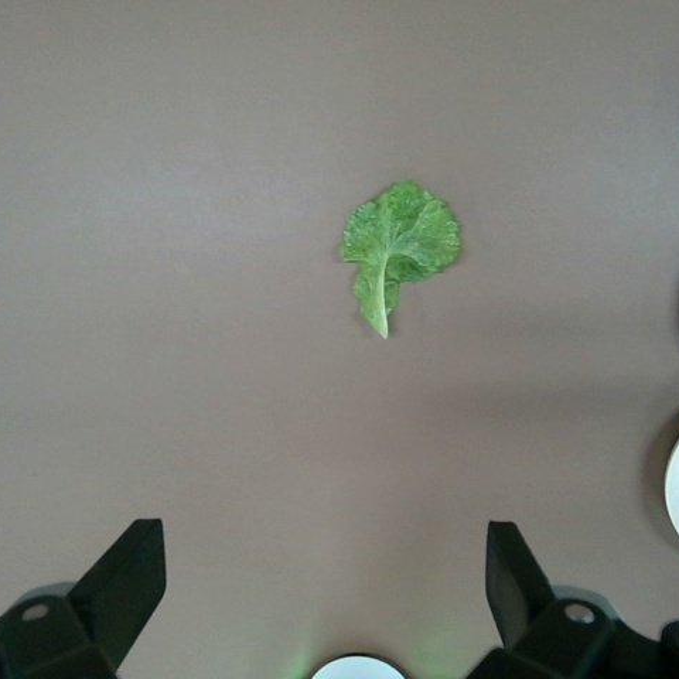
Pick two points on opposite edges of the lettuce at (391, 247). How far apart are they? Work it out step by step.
Real size ~ 13.9 cm
Opposite edges: (353, 292), (435, 198)
Size in pixels = sqrt((435 - 353)**2 + (292 - 198)**2) = 125 px
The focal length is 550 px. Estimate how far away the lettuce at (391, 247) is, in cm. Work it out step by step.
Distance from the camera = focal length * real size / size in pixels = 550 * 13.9 / 125 = 61.2 cm
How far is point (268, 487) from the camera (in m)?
0.688
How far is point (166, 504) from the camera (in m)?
0.697
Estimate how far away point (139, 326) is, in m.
0.659
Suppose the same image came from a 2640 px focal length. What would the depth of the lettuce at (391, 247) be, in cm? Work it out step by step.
Distance from the camera = focal length * real size / size in pixels = 2640 * 13.9 / 125 = 293.6 cm
